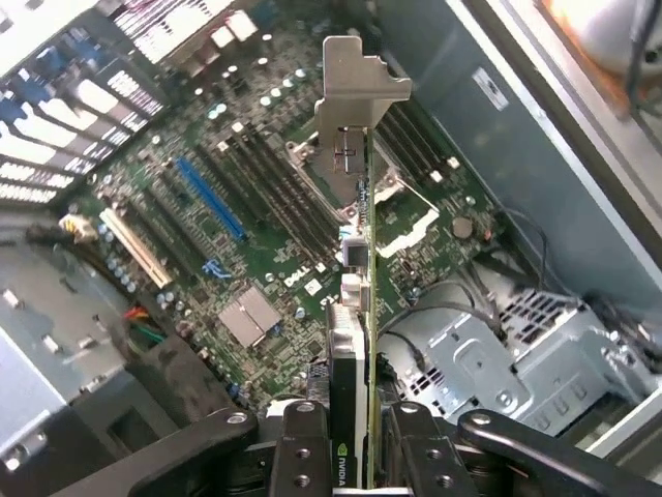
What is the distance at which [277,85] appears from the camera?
1.238ft

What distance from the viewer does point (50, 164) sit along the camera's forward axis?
1.040 feet

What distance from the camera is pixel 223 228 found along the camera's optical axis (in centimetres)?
38.2

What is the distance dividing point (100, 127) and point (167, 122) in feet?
0.210

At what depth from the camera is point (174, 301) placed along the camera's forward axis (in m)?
0.382

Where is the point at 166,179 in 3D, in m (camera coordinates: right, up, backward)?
(-0.151, 0.068, -0.374)

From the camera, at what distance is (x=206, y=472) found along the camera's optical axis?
0.290ft

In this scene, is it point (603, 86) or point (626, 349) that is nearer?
point (626, 349)

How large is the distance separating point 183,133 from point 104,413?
24.6 centimetres

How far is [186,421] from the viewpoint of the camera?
0.284 m

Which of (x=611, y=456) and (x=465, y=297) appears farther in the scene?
(x=465, y=297)

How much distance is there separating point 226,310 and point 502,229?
0.274 m

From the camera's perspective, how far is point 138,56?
31.2 cm

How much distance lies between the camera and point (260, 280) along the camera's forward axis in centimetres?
38.5

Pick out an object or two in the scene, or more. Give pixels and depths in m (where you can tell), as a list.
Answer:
- motherboard (259, 247): 0.383 m
- gpu (358, 258)

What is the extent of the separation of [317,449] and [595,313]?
1.118ft

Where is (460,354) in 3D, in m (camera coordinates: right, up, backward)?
(0.100, -0.078, -0.312)

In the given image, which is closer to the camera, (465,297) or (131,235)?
(131,235)
